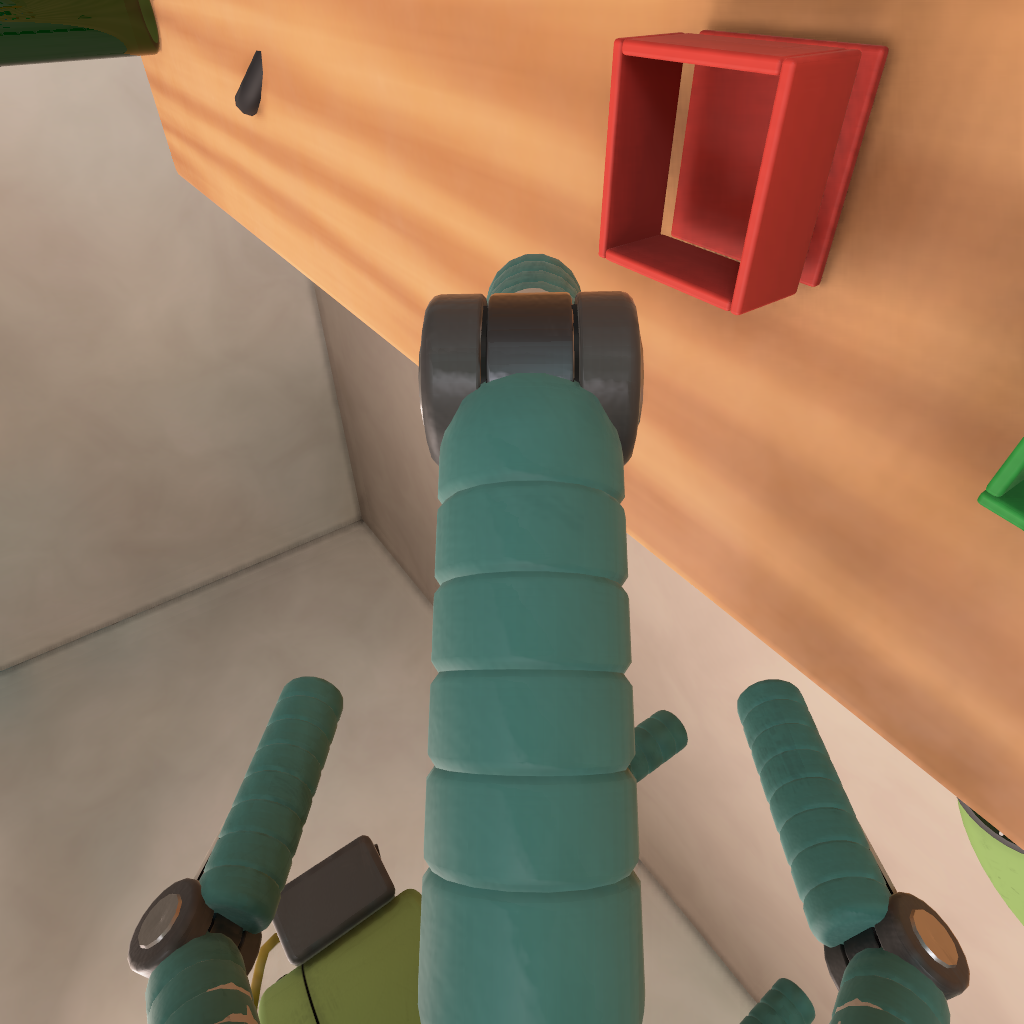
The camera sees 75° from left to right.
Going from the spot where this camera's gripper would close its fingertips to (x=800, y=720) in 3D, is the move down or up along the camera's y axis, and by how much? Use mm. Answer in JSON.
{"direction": "down", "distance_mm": 25}

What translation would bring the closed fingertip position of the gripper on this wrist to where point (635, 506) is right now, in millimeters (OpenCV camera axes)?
(45, -18, 137)

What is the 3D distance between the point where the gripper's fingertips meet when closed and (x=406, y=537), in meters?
3.12

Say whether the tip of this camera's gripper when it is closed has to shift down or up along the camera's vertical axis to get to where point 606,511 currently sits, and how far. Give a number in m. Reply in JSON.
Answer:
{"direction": "up", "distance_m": 0.016}

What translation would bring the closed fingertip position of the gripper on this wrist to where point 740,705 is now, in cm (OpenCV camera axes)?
(4.4, 2.5, 1.0)

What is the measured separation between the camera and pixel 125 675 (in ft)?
9.80

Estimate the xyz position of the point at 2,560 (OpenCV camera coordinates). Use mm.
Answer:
(-2121, 202, 2754)

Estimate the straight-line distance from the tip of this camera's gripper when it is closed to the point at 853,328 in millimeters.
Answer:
107

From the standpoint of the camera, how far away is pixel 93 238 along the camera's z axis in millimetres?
2348

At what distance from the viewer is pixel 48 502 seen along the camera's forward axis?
107.79 inches

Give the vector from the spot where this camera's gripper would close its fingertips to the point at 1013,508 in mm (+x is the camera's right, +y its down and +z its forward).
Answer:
(87, -17, -11)

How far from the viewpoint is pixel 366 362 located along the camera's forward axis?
272.7 centimetres

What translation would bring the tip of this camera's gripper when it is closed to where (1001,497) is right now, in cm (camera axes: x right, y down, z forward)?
(8.6, -1.9, -0.9)

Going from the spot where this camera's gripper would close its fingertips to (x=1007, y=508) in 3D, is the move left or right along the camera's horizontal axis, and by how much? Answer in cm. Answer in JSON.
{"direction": "right", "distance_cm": 8.6}

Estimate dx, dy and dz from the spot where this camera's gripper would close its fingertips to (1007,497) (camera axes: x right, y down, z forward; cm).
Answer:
(8.7, -1.9, -0.9)

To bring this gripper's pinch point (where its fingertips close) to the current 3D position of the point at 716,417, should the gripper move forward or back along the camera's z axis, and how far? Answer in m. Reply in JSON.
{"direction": "forward", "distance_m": 0.082}

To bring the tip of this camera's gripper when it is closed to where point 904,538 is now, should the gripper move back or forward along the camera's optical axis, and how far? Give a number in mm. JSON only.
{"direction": "forward", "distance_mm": 44}
